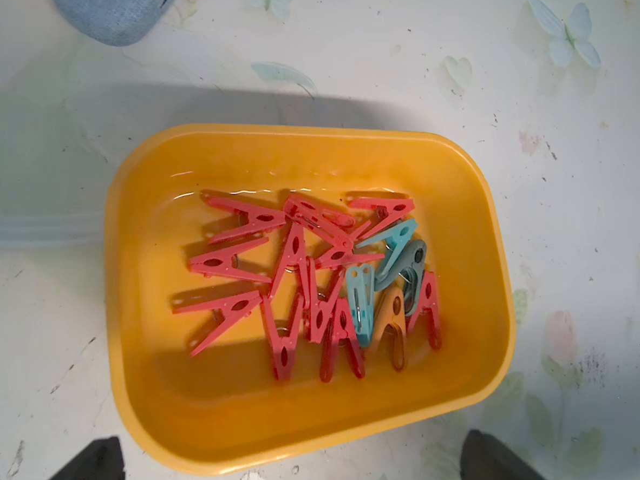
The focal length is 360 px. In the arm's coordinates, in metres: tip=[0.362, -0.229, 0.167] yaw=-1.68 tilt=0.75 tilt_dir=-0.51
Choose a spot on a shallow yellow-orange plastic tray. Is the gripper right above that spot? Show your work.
Shallow yellow-orange plastic tray: pixel (210, 414)
Going straight down, the gripper lands at: (209, 366)
Offset right in the image ≈ 0.001 m
Offset up in the image ≈ -0.026 m
Image right, in the arm's axes = (cos(yaw), sin(yaw)) = (cos(-1.68), sin(-1.68)) = (-0.109, -0.994)
Image up, in the arm's axes = (-sin(yaw), cos(yaw)) = (0.994, -0.109)
Move = offset right × image right + offset up × image up = 0.001 × (-0.109, -0.994) + (-0.026) × (0.994, -0.109) = (-0.026, 0.002) m
New position = tip + move = (0.362, -0.229) + (-0.026, 0.002) = (0.336, -0.227) m
Distance to move = √((-0.026)² + 0.002²) = 0.026 m
Lined up (within 0.02 m)? 0.026 ≥ 0.02, so no
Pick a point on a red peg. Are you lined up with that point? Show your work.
Red peg: pixel (265, 220)
Going straight down, the gripper lands at: (209, 366)
Offset right in the image ≈ 0.033 m
Offset up in the image ≈ 0.092 m
Image right, in the arm's axes = (cos(yaw), sin(yaw)) = (cos(-1.68), sin(-1.68)) = (-0.109, -0.994)
Image up, in the arm's axes = (-sin(yaw), cos(yaw)) = (0.994, -0.109)
Move = offset right × image right + offset up × image up = 0.033 × (-0.109, -0.994) + 0.092 × (0.994, -0.109) = (0.088, -0.043) m
New position = tip + move = (0.362, -0.229) + (0.088, -0.043) = (0.450, -0.272) m
Distance to move = √(0.088² + (-0.043)²) = 0.098 m
Lined up (within 0.02 m)? 0.098 ≥ 0.02, so no
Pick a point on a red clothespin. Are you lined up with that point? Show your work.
Red clothespin: pixel (217, 263)
Going straight down, the gripper lands at: (209, 366)
Offset right in the image ≈ 0.001 m
Offset up in the image ≈ 0.062 m
Image right, in the arm's axes = (cos(yaw), sin(yaw)) = (cos(-1.68), sin(-1.68)) = (-0.109, -0.994)
Image up, in the arm's axes = (-sin(yaw), cos(yaw)) = (0.994, -0.109)
Move = offset right × image right + offset up × image up = 0.001 × (-0.109, -0.994) + 0.062 × (0.994, -0.109) = (0.062, -0.008) m
New position = tip + move = (0.362, -0.229) + (0.062, -0.008) = (0.424, -0.237) m
Distance to move = √(0.062² + (-0.008)²) = 0.063 m
Lined up (within 0.02 m)? 0.063 ≥ 0.02, so no
